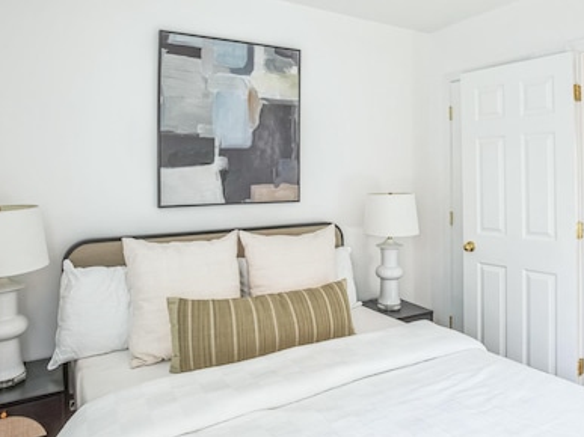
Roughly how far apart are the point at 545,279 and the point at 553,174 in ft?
2.05

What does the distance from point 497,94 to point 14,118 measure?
106 inches

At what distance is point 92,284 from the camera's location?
2.21 meters

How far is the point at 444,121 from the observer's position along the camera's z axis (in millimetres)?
3287

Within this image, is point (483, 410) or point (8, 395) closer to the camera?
point (483, 410)

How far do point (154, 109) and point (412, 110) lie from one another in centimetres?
196

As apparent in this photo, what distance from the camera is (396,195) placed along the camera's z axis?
2.90 meters

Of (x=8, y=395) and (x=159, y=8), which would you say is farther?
(x=159, y=8)

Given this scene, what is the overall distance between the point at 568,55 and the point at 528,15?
0.42 m

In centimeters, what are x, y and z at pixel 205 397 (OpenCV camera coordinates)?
(-28, 59, 160)

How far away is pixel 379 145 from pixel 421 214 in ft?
2.13

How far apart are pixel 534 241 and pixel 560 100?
839mm

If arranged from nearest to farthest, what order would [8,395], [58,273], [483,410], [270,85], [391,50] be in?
[483,410], [8,395], [58,273], [270,85], [391,50]

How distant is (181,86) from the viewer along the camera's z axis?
2.57 m

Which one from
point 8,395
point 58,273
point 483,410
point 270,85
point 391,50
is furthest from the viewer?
point 391,50

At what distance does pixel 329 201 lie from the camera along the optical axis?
3159 mm

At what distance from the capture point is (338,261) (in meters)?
2.80

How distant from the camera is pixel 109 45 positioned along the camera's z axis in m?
2.42

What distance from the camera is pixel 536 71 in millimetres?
2552

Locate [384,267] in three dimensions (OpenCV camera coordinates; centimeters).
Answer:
(61, 32, 301)

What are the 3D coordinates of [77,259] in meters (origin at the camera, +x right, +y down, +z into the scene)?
(-1.03, 0.20, 2.35)

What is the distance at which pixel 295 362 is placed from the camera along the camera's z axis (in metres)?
1.87

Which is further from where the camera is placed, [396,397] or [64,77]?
[64,77]
